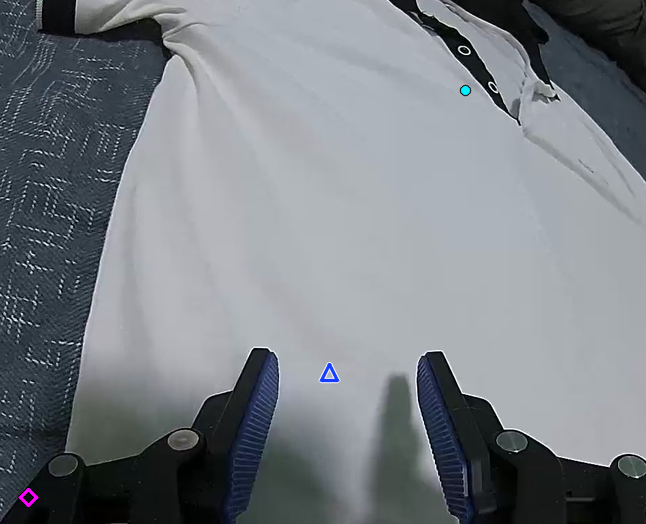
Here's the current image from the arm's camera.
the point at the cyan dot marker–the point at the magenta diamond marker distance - 31 cm
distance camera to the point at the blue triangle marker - 13 cm
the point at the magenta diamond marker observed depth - 6 cm
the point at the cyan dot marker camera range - 27 cm
